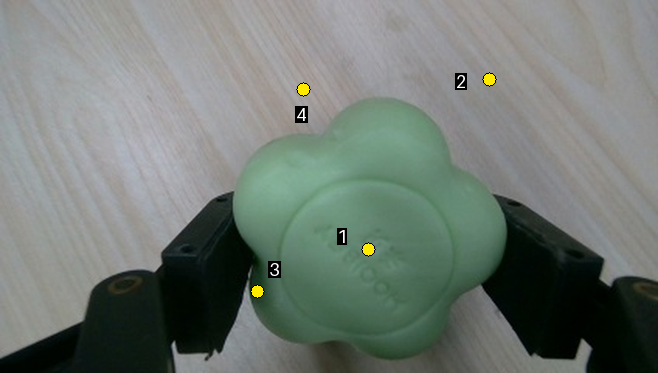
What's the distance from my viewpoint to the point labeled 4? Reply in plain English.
12.3cm or so.
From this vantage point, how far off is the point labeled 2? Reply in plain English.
The camera is 12.3cm from the point labeled 2.
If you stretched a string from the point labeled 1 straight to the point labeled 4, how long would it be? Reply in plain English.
About 7.6cm apart.
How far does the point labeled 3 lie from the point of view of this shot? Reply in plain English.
About 7.4cm from the camera.
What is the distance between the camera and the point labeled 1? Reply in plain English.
Roughly 6.6cm from the viewpoint.
